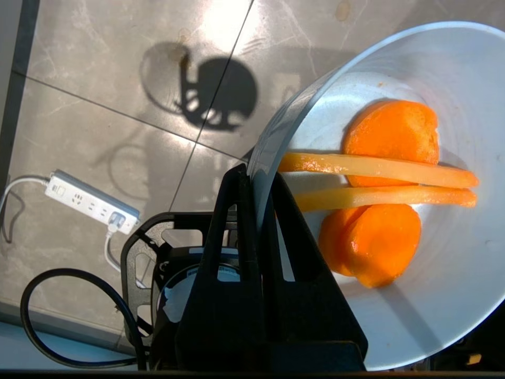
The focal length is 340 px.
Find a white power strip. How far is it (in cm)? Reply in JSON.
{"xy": [69, 191], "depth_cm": 76.3}
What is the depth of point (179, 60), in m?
0.69
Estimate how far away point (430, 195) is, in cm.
20.6
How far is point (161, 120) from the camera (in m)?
0.74
